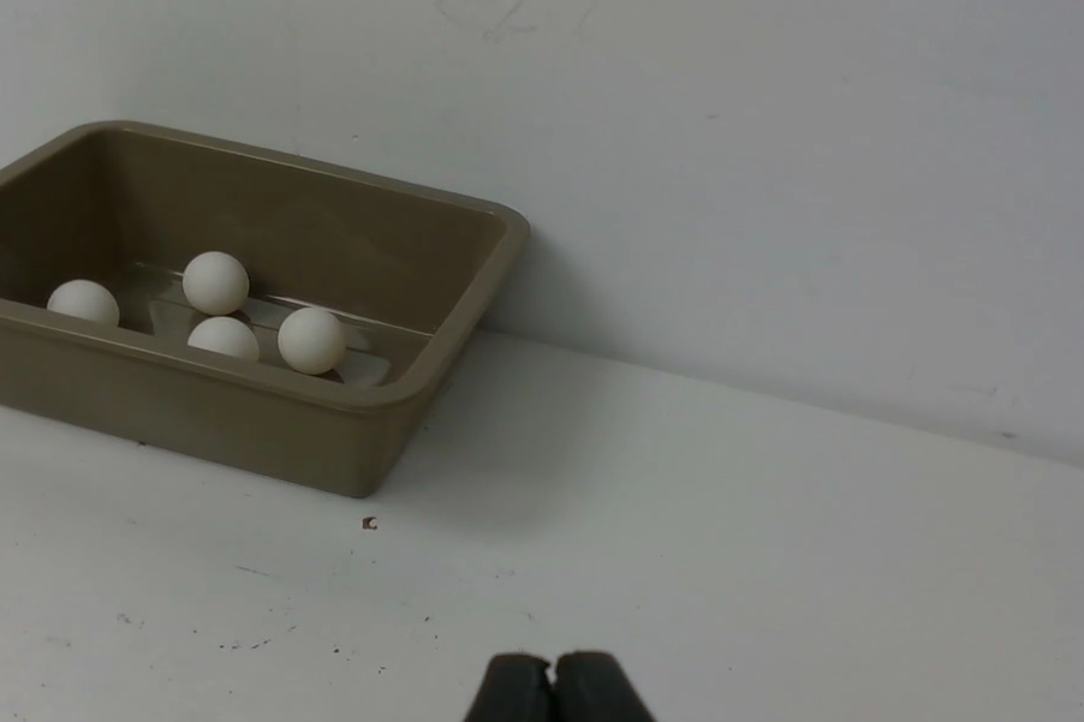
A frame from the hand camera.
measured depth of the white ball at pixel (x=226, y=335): 62.8cm
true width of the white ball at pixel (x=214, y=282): 4.0cm
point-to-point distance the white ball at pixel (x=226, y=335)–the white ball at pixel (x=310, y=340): 4.7cm
